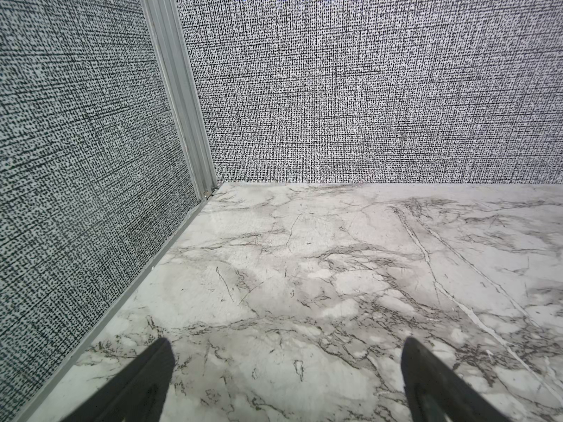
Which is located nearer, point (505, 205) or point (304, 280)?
point (304, 280)

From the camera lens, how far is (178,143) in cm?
48.7

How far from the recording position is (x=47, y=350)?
25.7 centimetres

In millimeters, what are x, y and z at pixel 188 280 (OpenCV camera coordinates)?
(-115, 80, 289)

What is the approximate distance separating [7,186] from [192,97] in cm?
32.4

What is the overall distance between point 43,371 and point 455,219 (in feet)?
1.78

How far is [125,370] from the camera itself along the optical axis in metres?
0.07

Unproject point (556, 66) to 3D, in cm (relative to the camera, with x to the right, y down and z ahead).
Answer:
(42.7, -21.1, 36.8)

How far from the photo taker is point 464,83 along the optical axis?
1.311ft

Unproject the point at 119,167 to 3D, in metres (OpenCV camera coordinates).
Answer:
(-0.240, -0.061, 0.353)

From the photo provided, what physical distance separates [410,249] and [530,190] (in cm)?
28.1

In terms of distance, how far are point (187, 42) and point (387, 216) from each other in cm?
46.2

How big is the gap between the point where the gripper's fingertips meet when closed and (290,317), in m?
0.15

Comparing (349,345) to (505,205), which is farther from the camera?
(505,205)

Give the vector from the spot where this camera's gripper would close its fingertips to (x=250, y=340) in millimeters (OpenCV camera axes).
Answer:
(-30, 62, 128)

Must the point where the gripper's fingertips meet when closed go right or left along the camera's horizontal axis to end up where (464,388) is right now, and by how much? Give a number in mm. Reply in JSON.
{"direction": "right", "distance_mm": 53}

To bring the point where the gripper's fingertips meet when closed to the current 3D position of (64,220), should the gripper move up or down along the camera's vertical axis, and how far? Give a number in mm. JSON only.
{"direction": "up", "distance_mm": 42}

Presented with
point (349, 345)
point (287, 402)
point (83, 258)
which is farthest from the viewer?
point (83, 258)

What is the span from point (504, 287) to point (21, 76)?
1.768 feet

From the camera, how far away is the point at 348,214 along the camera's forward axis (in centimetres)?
38.0

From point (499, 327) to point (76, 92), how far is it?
1.697ft

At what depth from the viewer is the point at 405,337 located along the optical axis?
0.21 m

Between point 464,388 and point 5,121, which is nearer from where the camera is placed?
point 464,388

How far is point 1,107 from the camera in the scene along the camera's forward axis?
23.0 centimetres

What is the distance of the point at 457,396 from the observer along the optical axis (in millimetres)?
63

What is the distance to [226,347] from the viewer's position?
0.22 meters

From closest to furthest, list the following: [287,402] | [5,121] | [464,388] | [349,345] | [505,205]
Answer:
[464,388] → [287,402] → [349,345] → [5,121] → [505,205]
